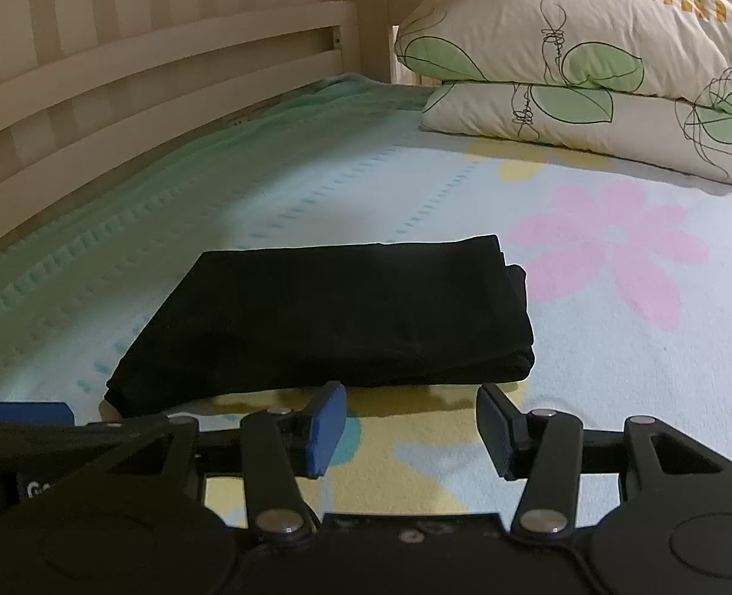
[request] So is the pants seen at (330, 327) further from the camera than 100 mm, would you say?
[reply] yes
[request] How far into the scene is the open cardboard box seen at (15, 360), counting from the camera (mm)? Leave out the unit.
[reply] not in frame
